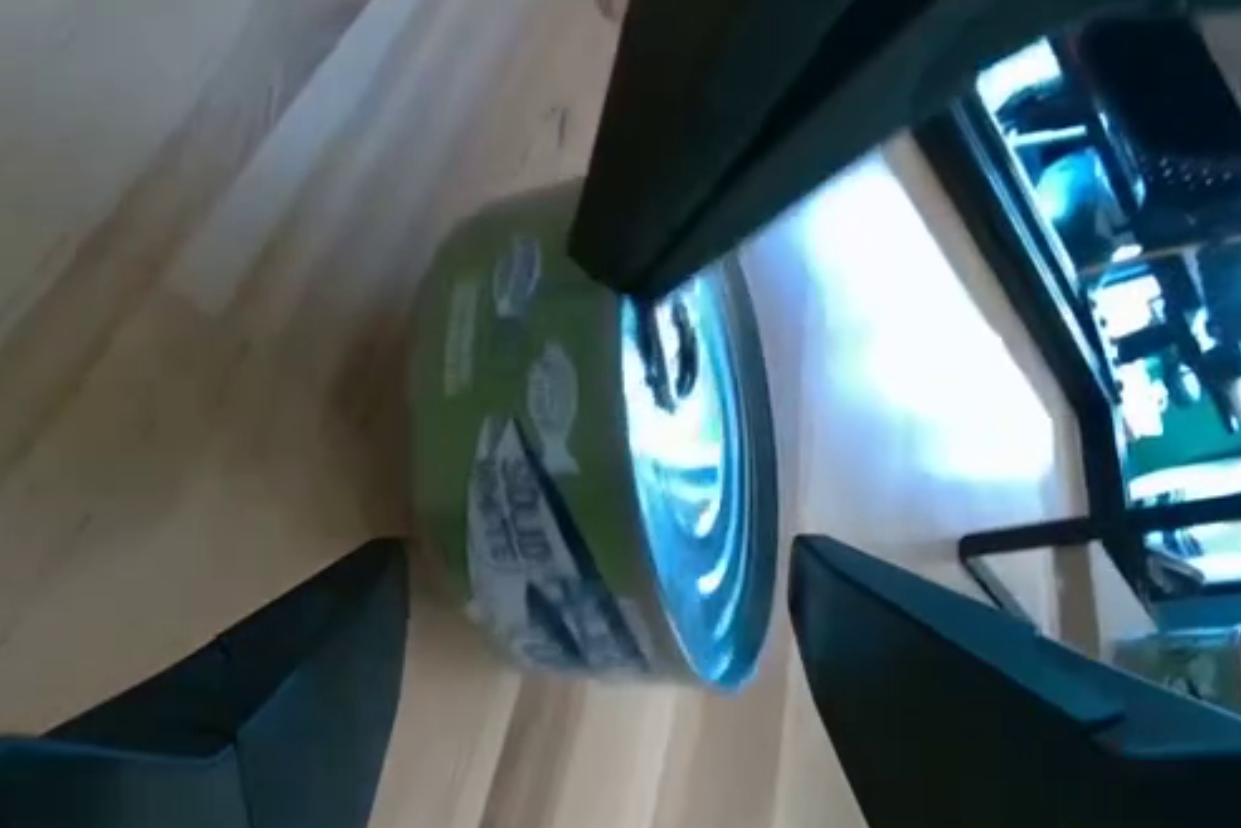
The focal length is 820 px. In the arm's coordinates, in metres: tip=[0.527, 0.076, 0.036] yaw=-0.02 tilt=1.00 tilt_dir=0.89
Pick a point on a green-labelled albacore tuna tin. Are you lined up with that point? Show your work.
Green-labelled albacore tuna tin: pixel (595, 441)
Where the gripper would land if lowered straight down: (616, 571)
Gap right in the picture ≈ -0.016 m
Gap up in the picture ≈ 0.012 m
Picture right, in the arm's axes = (cos(yaw), sin(yaw)) = (cos(-0.02), sin(-0.02)) = (1.000, -0.020)
Picture up, in the arm's axes = (-sin(yaw), cos(yaw)) = (0.020, 1.000)
Move = gap right * picture right + gap up * picture up = -0.016 * (1.000, -0.020) + 0.012 * (0.020, 1.000) = (-0.016, 0.012) m
New position = tip + move = (0.527, 0.076) + (-0.016, 0.012) = (0.511, 0.088) m
Distance to move = sqrt((-0.016)^2 + 0.012^2) = 0.02000 m
Lined up (within 0.02 m)? 0.02000 >= 0.02, so no
